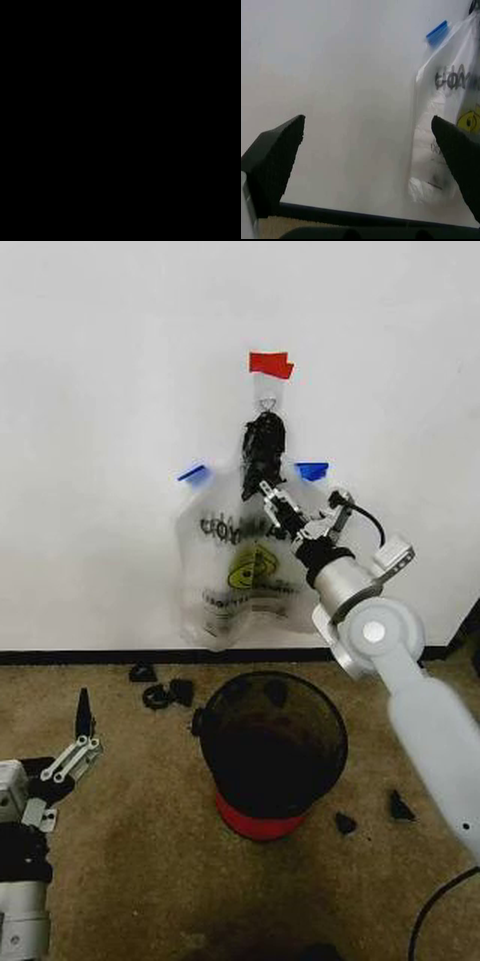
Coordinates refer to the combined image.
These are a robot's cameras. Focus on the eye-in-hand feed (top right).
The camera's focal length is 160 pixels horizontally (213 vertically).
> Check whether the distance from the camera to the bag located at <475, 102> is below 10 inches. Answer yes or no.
No
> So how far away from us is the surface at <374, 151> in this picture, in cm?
Maybe 53.1 centimeters.
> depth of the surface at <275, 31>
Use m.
Roughly 0.456 meters.
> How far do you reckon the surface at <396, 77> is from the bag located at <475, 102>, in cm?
It comes to 21.2 centimeters.
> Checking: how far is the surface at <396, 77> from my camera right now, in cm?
Its depth is about 47.1 centimeters.
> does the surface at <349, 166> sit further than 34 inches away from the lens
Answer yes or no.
No
